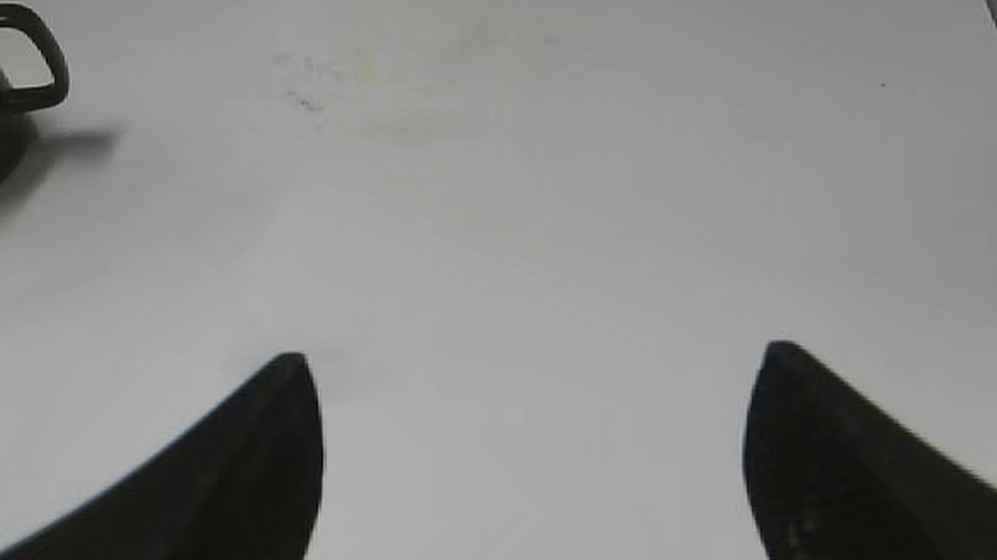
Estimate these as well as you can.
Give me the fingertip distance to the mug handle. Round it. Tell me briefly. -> Distance from the fingertips to the mug handle: 0.36 meters.
